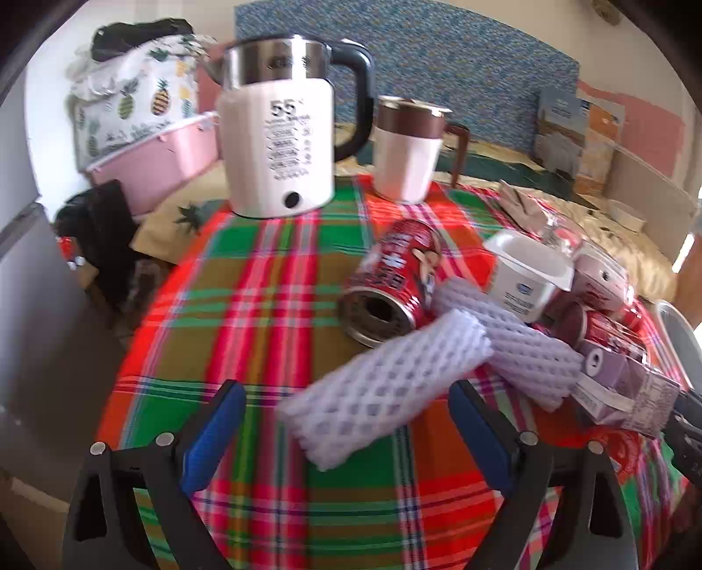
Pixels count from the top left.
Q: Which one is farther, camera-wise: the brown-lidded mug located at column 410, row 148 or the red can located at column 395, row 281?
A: Measured from the camera, the farther of the brown-lidded mug located at column 410, row 148 and the red can located at column 395, row 281 is the brown-lidded mug.
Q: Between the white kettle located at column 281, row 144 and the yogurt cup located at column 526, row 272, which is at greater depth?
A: Of the white kettle located at column 281, row 144 and the yogurt cup located at column 526, row 272, the more distant from the viewpoint is the white kettle.
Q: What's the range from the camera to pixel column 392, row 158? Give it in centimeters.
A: Pixel column 392, row 158 appears at a camera distance of 28.6 centimetres.
